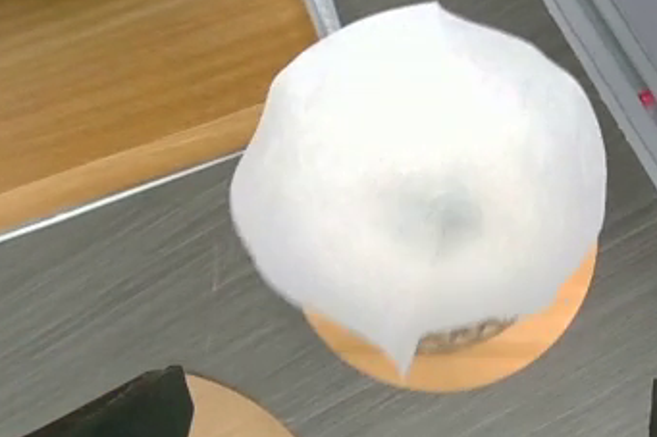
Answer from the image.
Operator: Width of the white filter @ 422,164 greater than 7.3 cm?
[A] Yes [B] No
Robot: A
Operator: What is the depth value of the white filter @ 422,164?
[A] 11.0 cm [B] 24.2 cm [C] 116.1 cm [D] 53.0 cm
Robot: B
